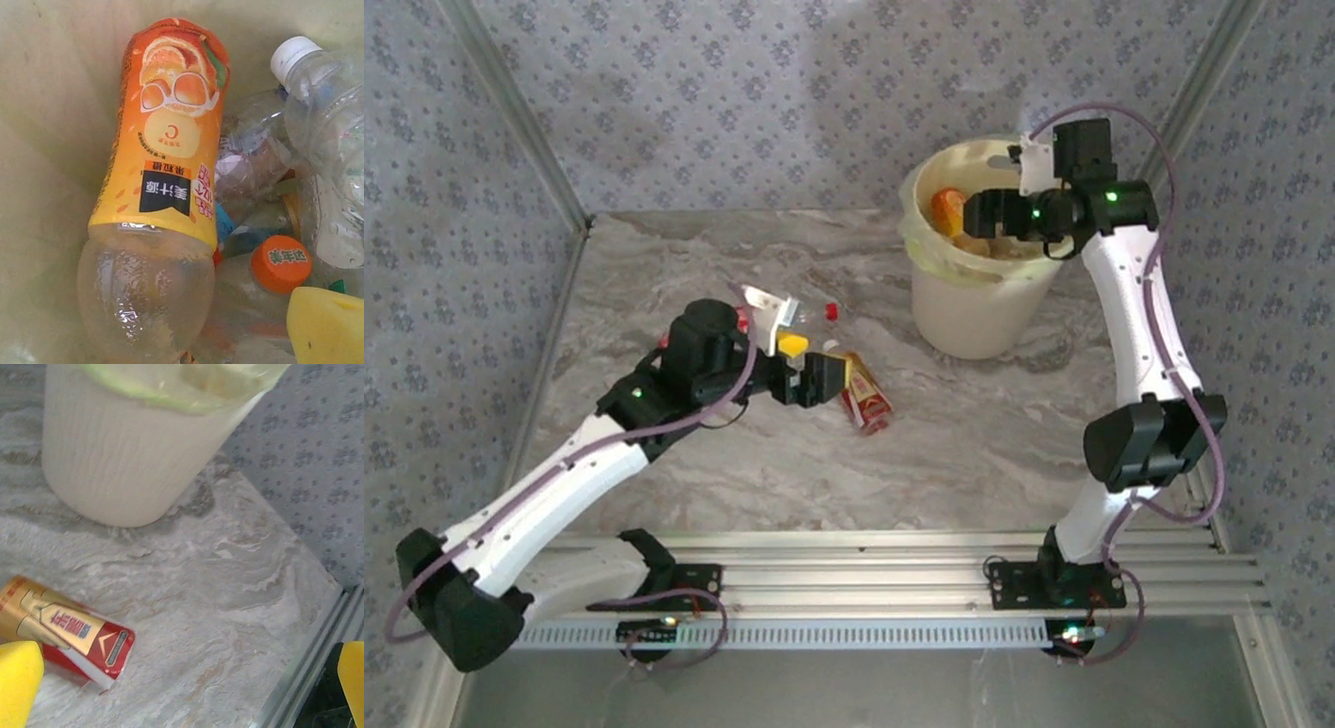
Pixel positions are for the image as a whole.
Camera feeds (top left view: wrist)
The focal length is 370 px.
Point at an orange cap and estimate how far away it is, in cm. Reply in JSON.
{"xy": [280, 262], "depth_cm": 20.8}
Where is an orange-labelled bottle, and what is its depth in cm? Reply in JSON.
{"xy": [164, 130], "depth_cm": 17.5}
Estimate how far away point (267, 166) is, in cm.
27.7
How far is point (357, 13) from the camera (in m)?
0.198
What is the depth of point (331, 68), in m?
0.218
